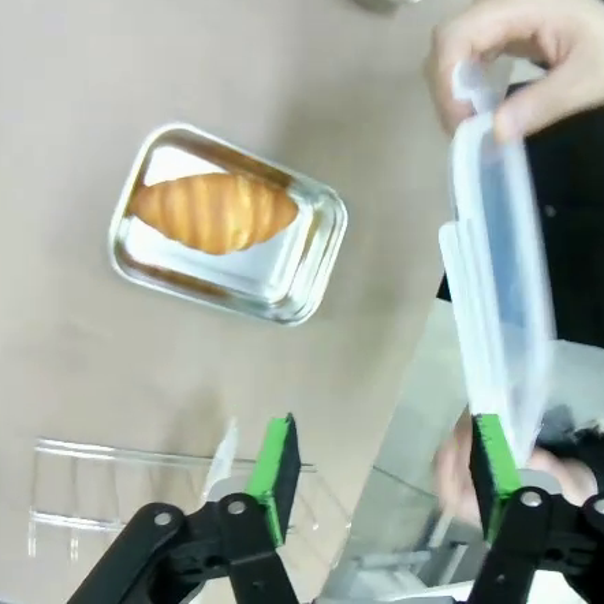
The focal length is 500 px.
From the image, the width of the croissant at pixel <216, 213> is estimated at 7 centimeters.
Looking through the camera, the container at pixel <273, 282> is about 47 centimeters away.
